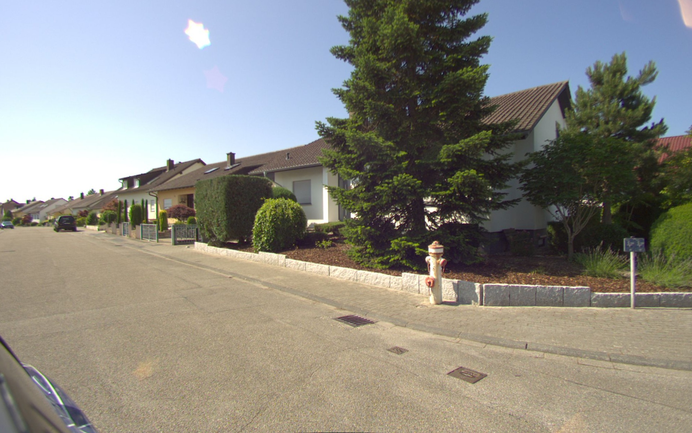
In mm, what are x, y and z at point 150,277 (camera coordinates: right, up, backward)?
(-5034, -1591, -9505)

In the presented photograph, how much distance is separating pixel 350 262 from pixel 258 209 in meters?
6.08

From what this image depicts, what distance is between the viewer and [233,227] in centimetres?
1359

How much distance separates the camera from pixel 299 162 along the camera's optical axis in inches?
727

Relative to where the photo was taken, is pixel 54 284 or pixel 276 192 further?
pixel 276 192

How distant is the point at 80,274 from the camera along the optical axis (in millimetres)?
9961

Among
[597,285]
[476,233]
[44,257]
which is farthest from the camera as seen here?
[44,257]

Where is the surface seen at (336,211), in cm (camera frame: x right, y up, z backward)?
(-19, 19, -1703)

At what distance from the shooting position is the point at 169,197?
34239mm

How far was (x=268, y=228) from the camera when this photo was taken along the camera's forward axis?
12052mm

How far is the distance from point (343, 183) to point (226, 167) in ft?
66.6

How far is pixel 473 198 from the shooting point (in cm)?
807

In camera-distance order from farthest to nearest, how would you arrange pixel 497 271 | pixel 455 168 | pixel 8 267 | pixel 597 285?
pixel 8 267
pixel 455 168
pixel 497 271
pixel 597 285

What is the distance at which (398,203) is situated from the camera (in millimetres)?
8090

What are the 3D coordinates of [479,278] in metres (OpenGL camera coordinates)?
(2.69, -1.18, -6.96)

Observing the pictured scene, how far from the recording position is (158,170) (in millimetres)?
56338

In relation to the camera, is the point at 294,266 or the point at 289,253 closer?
the point at 294,266

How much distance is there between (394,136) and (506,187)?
10.1 ft

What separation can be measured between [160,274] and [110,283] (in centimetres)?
150

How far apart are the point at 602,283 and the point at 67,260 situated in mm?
16324

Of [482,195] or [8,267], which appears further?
[8,267]

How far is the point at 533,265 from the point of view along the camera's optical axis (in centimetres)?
845

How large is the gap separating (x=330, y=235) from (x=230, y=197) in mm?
4041
